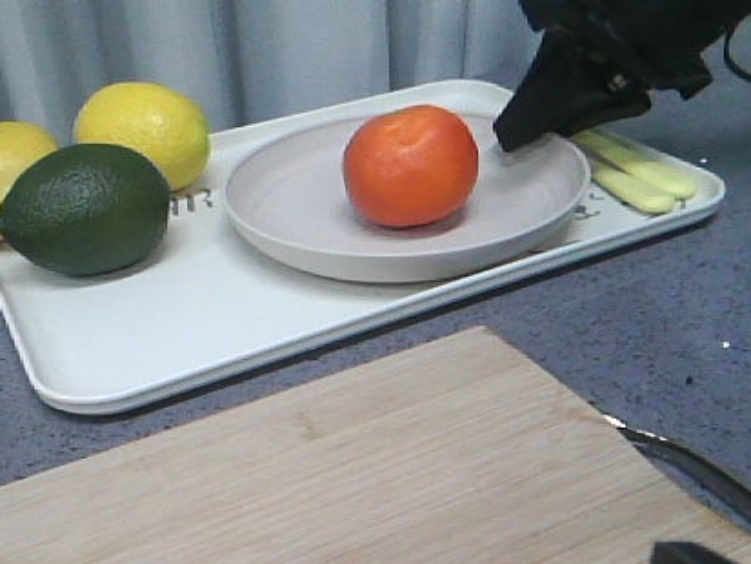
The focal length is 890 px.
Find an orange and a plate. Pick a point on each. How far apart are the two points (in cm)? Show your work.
Orange: at (410, 159), depth ≈ 43.6 cm
Plate: at (288, 208), depth ≈ 52.9 cm
Difference in the image plane ≈ 6.2 cm
Depth difference = 52.9 - 43.6 = 9.3 cm
Total distance = sqrt(difference in the image plane^2 + depth difference^2) = sqrt(6.2^2 + 9.3^2) = 11.2 cm
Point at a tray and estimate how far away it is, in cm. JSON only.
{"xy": [211, 310], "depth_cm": 43.6}
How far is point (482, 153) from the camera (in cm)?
54.7
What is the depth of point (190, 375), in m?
0.375
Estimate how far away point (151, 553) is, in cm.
29.0
